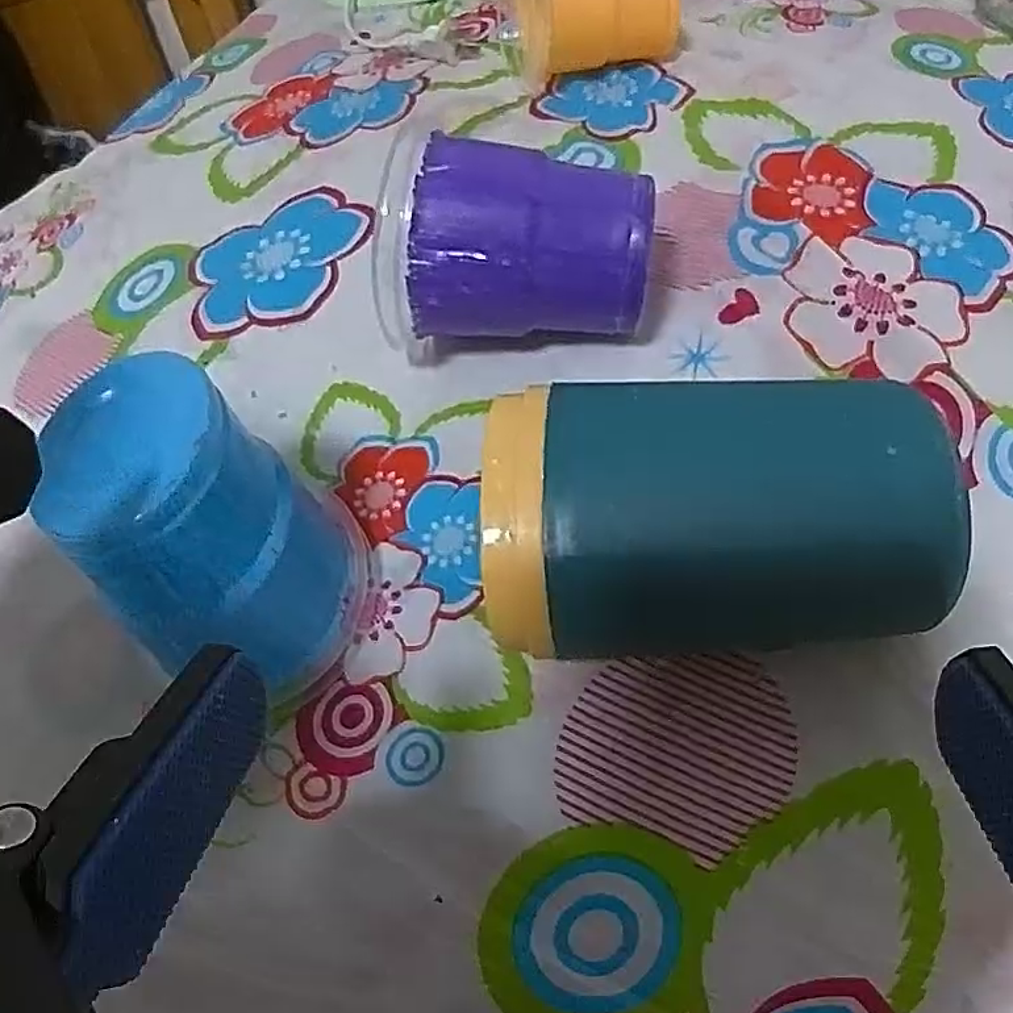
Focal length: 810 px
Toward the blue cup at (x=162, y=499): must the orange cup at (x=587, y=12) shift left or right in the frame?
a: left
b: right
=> a
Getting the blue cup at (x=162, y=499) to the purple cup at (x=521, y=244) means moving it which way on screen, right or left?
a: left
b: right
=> b
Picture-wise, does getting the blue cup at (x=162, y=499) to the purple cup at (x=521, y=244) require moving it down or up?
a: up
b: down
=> a
